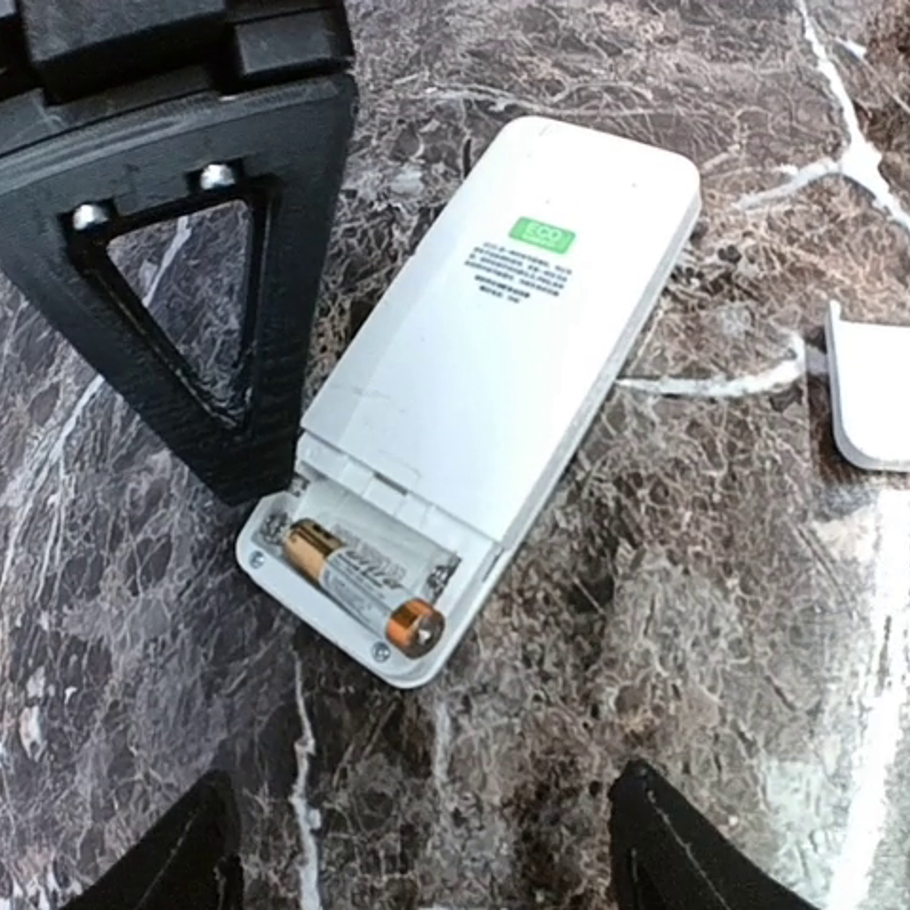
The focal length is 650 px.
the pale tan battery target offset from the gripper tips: 1.7 cm left; 1.3 cm up; 4.8 cm forward
